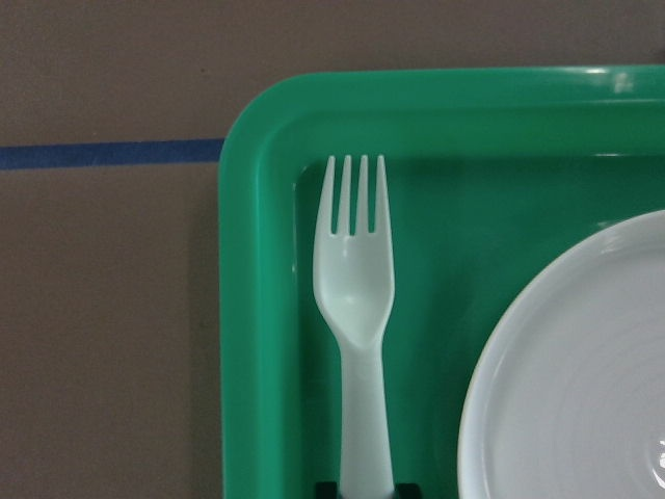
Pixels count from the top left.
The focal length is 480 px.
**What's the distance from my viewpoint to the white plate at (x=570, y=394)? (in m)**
0.182 meters

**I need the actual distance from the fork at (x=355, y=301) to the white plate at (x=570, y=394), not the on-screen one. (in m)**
0.091 meters

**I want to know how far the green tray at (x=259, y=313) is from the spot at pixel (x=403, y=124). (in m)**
0.084 meters

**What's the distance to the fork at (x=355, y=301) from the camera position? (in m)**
0.167 meters

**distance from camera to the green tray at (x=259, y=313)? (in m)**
0.167 meters

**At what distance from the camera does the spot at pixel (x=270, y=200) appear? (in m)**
0.177 meters

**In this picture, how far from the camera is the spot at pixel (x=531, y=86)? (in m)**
0.162 meters

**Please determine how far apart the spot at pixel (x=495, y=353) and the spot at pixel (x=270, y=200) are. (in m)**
0.099 meters

